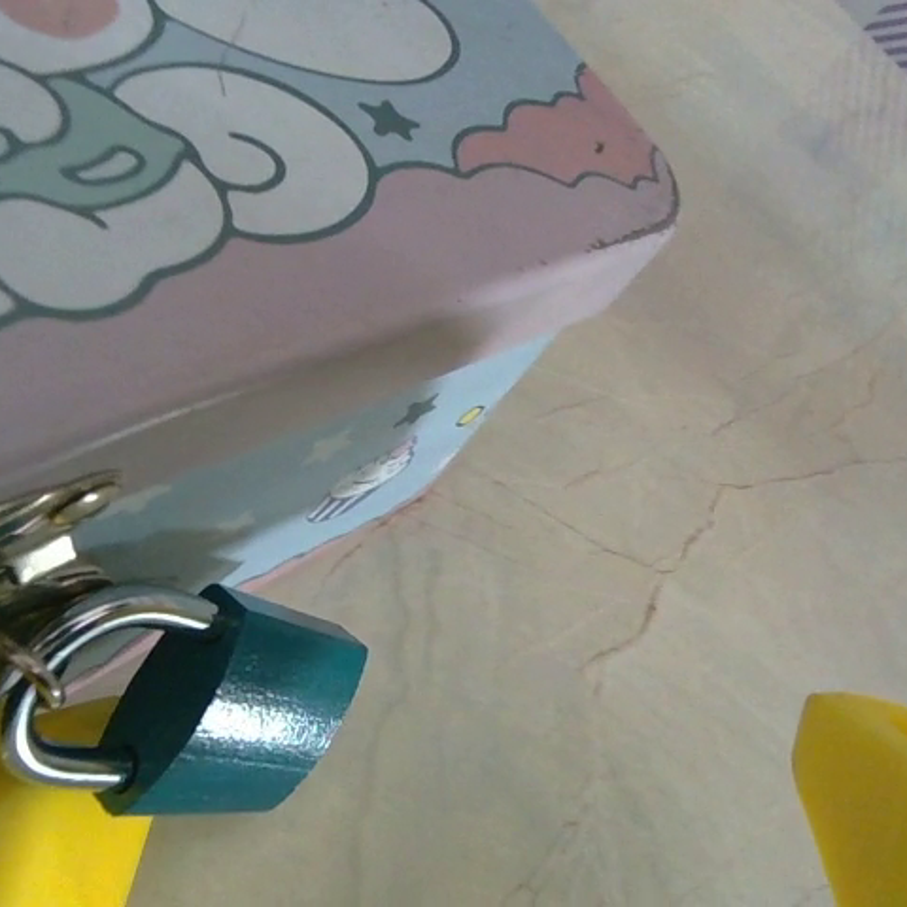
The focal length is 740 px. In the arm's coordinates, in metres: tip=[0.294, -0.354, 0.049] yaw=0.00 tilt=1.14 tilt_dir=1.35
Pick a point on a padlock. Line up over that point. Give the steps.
Padlock: at (237, 700)
Where the gripper would land: (393, 785)
Error right in the picture ≈ -0.031 m
Error up in the picture ≈ -0.002 m
Picture right, in the arm's axes = (cos(yaw), sin(yaw)) = (cos(0.00), sin(0.00)) = (1.000, 0.000)
Picture up, in the arm's axes = (-sin(yaw), cos(yaw)) = (0.000, 1.000)
Move = error right × picture right + error up × picture up = -0.031 × (1.000, 0.000) + (-0.002) × (0.000, 1.000) = (-0.031, -0.002) m
New position = tip + move = (0.294, -0.354) + (-0.031, -0.002) = (0.263, -0.356) m
Distance to move = √((-0.031)² + (-0.002)²) = 0.031 m
Lined up already (within 0.02 m)? 0.031 ≥ 0.02, so no
